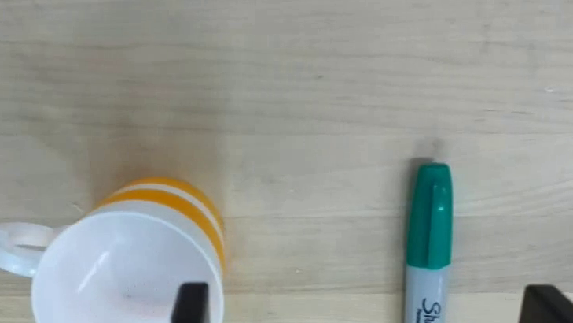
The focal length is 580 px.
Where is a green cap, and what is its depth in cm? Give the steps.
Location: (431, 214)
Edge pixels: (428, 268), (432, 163)
Apparent size = √((432 − 428)² + (268 − 163)²) = 105 px
True size ≈ 5.2 cm
Distance from the camera = focal length × true size ÷ apparent size = 580 × 5.2 ÷ 105 = 28.7 cm
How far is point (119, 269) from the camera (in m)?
0.293
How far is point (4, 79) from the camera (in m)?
0.274
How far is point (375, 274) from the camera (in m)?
0.309
